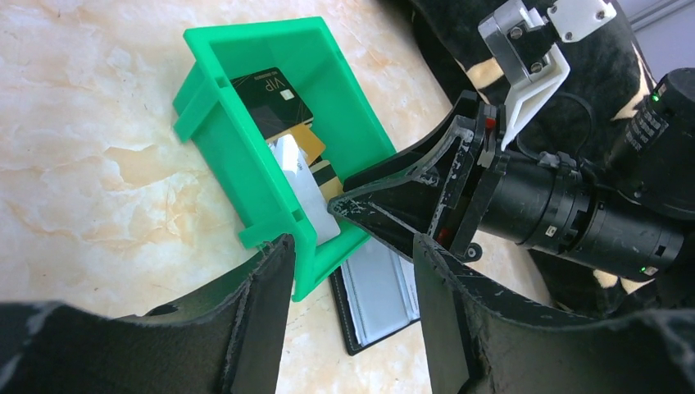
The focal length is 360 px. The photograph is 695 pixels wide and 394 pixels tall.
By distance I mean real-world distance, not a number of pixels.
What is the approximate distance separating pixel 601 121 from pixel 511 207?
338mm

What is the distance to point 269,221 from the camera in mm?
232

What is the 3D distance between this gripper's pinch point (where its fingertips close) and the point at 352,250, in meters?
0.132

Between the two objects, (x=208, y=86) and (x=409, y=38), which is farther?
(x=409, y=38)

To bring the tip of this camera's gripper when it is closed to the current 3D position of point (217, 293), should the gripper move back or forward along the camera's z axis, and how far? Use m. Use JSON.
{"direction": "back", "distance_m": 0.064}

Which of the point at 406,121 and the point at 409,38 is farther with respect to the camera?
the point at 409,38

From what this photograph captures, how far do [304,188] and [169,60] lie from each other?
0.145 m

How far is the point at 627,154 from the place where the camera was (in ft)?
0.591

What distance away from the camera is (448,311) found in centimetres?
9.3

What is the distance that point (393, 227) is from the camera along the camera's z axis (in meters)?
0.249

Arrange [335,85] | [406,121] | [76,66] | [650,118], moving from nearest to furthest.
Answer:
[650,118]
[76,66]
[335,85]
[406,121]

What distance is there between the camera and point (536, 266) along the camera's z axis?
0.575 metres

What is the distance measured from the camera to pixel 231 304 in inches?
3.07

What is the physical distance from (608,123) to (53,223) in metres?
0.559

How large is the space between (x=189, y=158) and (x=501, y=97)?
15.94 inches

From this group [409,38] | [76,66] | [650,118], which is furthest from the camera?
[409,38]

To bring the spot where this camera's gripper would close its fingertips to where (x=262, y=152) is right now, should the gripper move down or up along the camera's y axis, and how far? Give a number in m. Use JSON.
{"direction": "up", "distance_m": 0.046}

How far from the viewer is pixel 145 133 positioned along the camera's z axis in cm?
24.3

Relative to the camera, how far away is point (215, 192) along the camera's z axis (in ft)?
0.866

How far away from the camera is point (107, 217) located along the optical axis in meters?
0.215

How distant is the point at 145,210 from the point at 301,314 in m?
0.137

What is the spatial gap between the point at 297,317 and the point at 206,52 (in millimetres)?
197

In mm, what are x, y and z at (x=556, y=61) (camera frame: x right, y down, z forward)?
(101, -67, 175)

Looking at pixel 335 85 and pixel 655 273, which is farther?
pixel 335 85

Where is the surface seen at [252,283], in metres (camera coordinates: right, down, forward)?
(-0.026, 0.023, 0.093)

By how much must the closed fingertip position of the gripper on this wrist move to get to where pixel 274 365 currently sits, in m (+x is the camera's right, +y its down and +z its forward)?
(-0.025, 0.035, -0.036)

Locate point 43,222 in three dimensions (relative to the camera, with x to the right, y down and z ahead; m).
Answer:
(-0.172, 0.014, 0.195)
